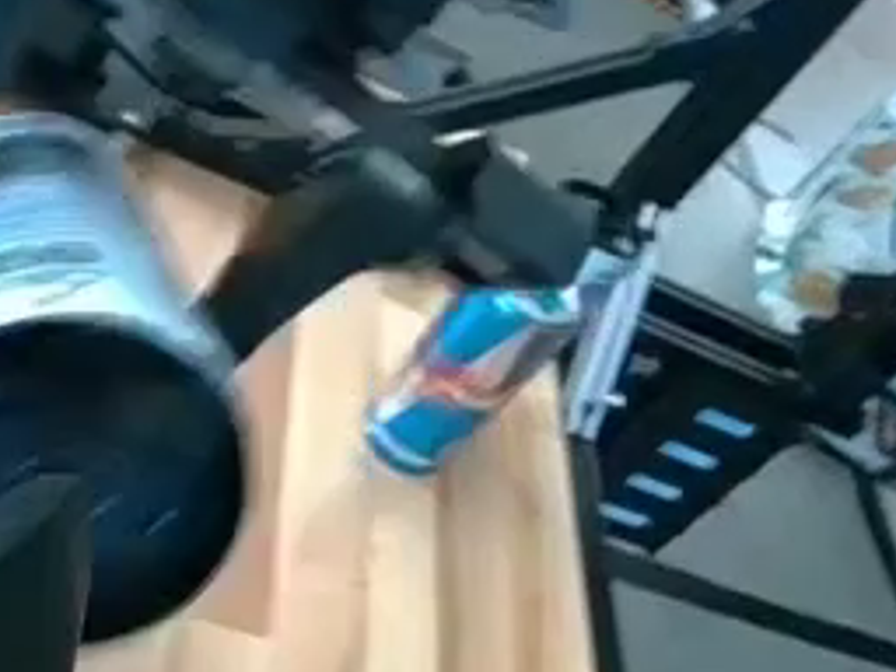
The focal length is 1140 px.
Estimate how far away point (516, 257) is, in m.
0.252
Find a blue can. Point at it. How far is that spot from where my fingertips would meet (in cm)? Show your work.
Where the fingertips would meet: at (514, 533), depth ≈ 11.0 cm
Blue can: at (498, 330), depth ≈ 55.5 cm
Forward = object depth - fingertip depth = 55.5 - 11.0 = 44.5 cm
Right of the fingertips ≈ 3.3 cm
Down from the fingertips ≈ -2.1 cm
Total distance = √(forward² + right² + down²) = √(44.5² + 3.3² + (-2.1)²) = 44.7 cm
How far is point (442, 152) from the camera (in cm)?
25.8
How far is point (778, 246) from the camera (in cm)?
319.7
